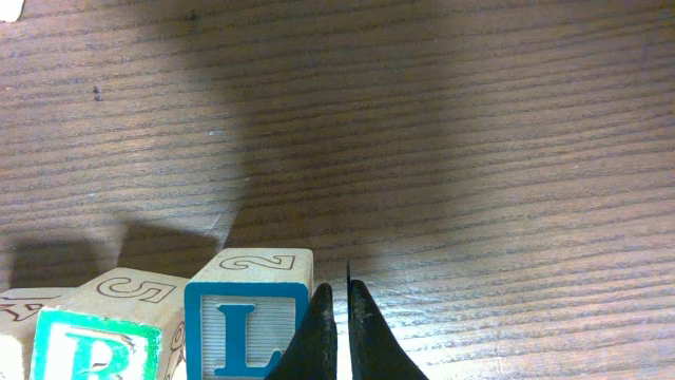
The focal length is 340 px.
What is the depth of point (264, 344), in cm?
8.1
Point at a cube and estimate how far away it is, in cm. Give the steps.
Pixel: (249, 290)
Opposite edges: (186, 314), (304, 312)
Size in the image = sqrt((304 - 186)**2 + (314 - 312)**2) = 118 px
Physical size ~ 2.8 cm
Distance = focal length * physical size / size in the image = 340 * 2.8 / 118 = 8.1 cm
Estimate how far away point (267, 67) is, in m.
0.11
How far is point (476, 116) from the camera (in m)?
0.11
